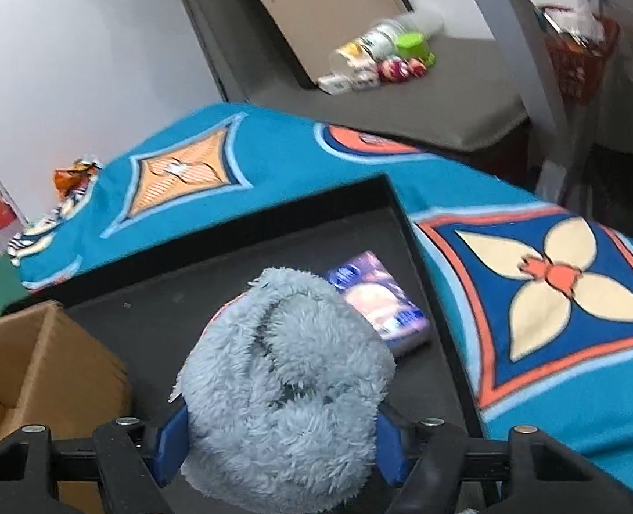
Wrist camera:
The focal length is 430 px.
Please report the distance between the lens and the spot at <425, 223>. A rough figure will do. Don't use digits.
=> thirty-two centimetres
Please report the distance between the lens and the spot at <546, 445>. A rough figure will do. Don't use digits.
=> eight centimetres
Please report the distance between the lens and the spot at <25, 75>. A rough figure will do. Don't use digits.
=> one hundred eleven centimetres
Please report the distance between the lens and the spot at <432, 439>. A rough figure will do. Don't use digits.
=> nine centimetres
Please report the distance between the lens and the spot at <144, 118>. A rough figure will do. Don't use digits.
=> one hundred forty-six centimetres
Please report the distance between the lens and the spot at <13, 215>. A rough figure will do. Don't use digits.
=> one hundred sixty-six centimetres
